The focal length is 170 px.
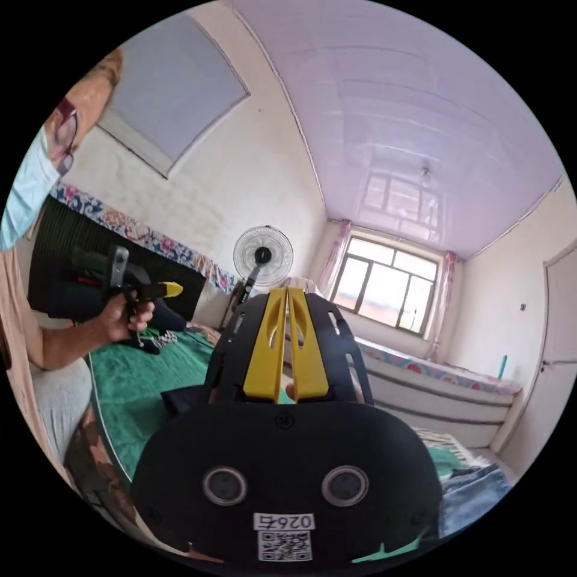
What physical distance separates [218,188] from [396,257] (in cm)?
477.6

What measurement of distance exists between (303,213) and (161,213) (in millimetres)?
2964

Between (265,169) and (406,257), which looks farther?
(406,257)

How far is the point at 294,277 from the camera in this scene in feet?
12.525

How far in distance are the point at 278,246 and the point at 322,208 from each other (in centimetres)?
337.8

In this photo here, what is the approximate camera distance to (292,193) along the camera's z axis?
9.769 feet

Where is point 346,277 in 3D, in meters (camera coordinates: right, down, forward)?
(1.627, -0.413, 4.794)

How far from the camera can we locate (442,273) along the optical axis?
3.624 metres

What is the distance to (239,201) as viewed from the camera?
2.027m

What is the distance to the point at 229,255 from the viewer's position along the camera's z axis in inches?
85.88

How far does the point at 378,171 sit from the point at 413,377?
12.512ft

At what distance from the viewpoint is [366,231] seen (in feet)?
15.526

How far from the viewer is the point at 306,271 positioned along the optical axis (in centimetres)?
467.6

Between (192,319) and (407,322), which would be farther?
(407,322)

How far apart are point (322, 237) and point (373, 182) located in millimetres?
2204

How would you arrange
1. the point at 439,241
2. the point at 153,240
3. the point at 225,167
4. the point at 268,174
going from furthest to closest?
the point at 439,241 → the point at 268,174 → the point at 225,167 → the point at 153,240

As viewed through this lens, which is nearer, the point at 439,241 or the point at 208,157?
the point at 208,157

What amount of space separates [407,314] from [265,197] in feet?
14.583

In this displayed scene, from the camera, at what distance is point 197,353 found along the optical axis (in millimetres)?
1144

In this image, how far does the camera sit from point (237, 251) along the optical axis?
1.744 metres

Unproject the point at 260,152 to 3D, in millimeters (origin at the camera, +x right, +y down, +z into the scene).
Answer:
(-437, -1998, 1938)

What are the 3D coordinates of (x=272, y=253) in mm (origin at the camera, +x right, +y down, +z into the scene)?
(-197, -414, 1776)

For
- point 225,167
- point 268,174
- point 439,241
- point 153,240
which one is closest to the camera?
point 153,240
